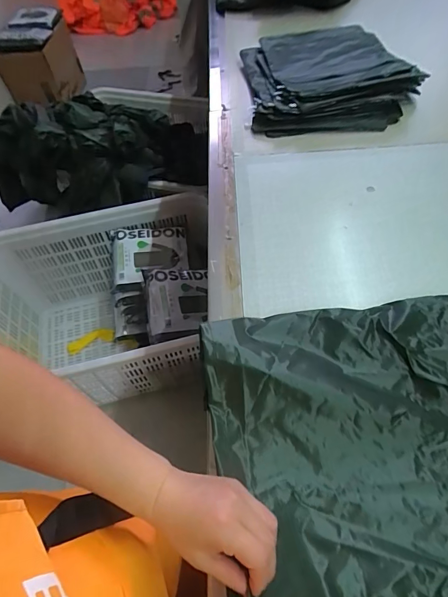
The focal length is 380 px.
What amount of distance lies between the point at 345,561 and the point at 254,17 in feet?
4.177

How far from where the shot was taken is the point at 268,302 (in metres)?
0.525

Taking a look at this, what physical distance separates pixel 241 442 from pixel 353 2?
4.568 ft

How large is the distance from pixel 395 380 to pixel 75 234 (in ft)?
3.725

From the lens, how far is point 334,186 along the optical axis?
670 mm

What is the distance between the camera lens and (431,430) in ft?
1.360

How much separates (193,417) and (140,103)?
1.364 m

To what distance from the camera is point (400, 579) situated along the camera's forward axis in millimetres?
347

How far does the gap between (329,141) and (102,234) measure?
843 millimetres

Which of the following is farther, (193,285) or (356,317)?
(193,285)

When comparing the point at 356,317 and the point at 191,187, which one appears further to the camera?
the point at 191,187

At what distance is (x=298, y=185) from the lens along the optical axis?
673 mm

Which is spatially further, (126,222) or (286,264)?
(126,222)

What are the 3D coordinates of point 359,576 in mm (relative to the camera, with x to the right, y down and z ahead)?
(126, 257, 348)

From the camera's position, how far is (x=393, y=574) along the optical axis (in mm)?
344

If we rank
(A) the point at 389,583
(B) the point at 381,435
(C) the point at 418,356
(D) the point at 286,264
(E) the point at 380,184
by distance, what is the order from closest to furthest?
1. (A) the point at 389,583
2. (B) the point at 381,435
3. (C) the point at 418,356
4. (D) the point at 286,264
5. (E) the point at 380,184

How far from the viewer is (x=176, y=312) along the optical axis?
112.0cm

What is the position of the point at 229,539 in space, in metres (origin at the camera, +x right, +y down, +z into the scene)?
(0.004, 0.185, 0.289)

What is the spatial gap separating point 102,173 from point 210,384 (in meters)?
1.137

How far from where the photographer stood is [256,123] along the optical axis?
30.63 inches

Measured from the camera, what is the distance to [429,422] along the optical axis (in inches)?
16.41

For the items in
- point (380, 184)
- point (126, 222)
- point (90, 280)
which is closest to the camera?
point (380, 184)

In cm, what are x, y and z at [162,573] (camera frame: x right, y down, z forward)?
(-6.1, 27.2, 37.1)
